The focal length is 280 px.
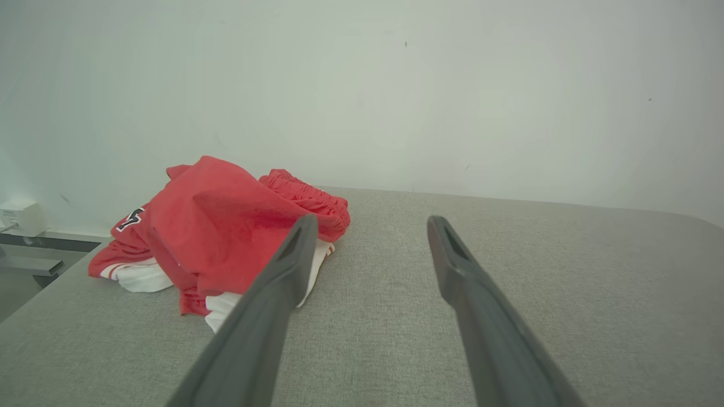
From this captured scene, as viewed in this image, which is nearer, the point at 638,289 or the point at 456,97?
the point at 638,289

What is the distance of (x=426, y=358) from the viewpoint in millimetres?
216

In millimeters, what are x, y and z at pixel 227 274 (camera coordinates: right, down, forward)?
(-92, 40, 183)

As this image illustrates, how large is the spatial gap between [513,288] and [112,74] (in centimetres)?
85.1

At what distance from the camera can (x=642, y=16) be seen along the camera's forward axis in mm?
506

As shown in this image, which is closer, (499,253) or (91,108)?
(499,253)

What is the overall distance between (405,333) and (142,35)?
744mm

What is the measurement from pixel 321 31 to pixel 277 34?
0.292ft

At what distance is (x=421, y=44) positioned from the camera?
0.542 meters

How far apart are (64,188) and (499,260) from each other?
3.399ft

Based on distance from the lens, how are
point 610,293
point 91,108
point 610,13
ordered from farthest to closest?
point 91,108 > point 610,13 > point 610,293

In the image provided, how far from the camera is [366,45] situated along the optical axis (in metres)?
0.544

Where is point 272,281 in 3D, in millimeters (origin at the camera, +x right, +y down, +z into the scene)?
(-25, 18, 75)

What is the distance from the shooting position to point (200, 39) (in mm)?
538

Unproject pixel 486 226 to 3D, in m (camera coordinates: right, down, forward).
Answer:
(0.176, 0.016, 0.387)

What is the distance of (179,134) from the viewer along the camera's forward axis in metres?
0.624

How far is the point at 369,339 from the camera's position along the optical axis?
22.6 centimetres

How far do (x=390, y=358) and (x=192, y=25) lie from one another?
0.690m

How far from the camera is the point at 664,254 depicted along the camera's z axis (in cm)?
35.8

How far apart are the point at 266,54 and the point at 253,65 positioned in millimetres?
36

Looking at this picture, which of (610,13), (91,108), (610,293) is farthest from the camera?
(91,108)

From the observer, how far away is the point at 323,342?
0.729ft
